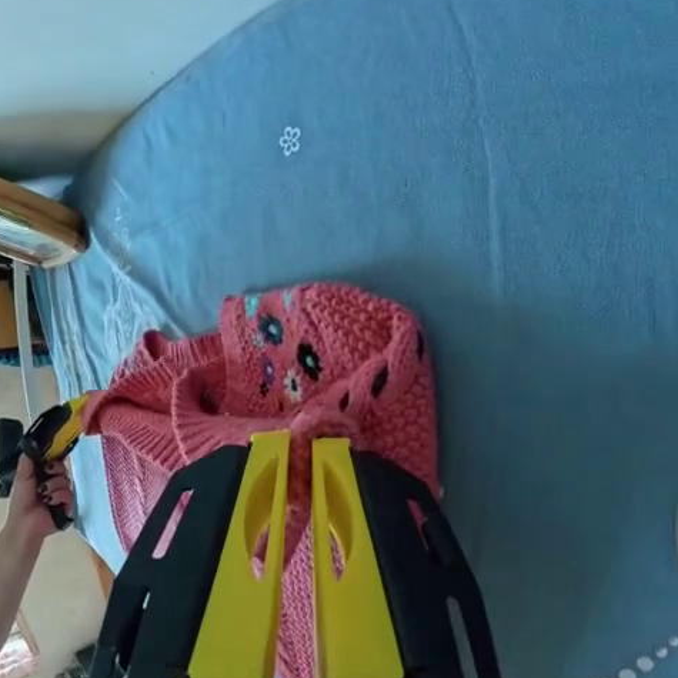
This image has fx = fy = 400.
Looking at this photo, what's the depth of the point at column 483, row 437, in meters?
Roughly 0.24m
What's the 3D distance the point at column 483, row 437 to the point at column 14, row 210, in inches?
Roughly 33in
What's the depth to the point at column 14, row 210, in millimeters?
Roughly 590mm
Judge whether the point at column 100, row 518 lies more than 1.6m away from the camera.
No
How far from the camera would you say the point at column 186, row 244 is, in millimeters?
Roughly 464mm
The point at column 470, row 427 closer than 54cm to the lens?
Yes
